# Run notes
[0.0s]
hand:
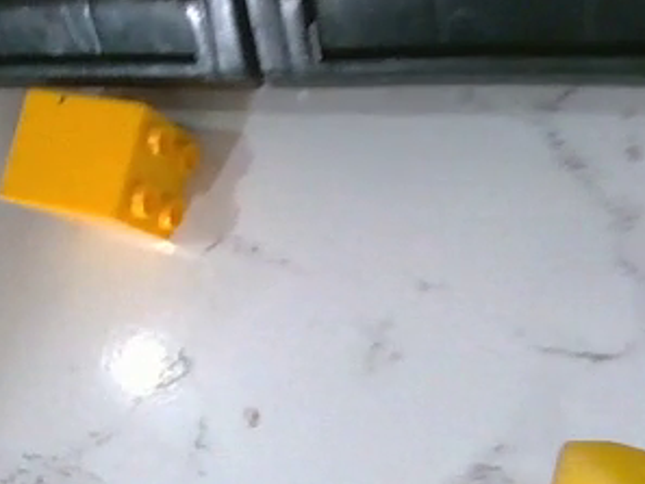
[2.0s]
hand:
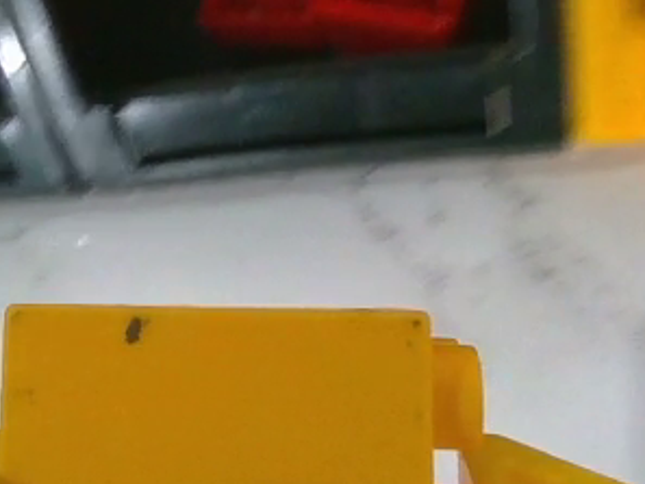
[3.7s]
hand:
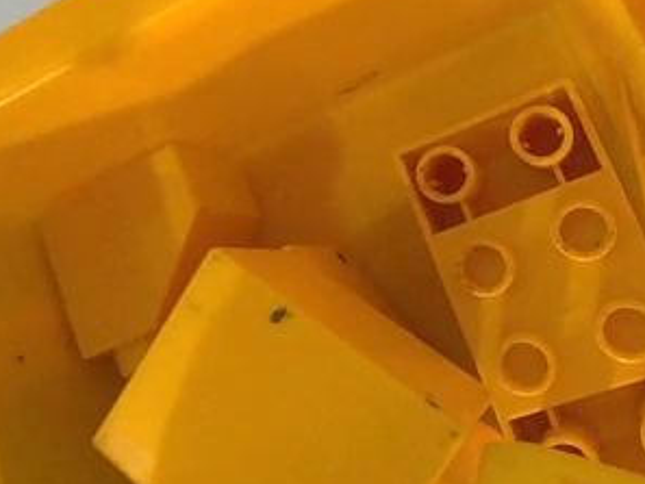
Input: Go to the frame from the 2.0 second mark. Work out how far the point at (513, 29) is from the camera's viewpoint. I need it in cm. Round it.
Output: 18 cm
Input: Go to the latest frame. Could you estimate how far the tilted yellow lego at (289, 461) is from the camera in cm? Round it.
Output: 12 cm
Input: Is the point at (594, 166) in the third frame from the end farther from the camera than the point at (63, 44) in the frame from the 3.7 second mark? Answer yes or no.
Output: Yes
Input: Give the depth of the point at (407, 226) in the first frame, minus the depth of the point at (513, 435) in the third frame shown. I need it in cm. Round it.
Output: 8 cm
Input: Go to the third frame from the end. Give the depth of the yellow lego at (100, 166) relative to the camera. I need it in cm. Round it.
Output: 22 cm
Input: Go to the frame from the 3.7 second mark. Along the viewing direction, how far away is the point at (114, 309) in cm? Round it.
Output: 15 cm
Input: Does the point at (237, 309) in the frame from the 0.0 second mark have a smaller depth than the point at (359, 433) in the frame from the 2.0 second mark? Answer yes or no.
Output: No
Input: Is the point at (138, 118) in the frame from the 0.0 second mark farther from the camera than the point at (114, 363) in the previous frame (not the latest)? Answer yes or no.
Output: Yes
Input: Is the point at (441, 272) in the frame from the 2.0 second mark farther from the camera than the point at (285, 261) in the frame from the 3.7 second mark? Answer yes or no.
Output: Yes
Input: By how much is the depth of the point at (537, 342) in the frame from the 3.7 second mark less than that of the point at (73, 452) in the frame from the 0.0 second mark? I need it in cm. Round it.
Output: 10 cm
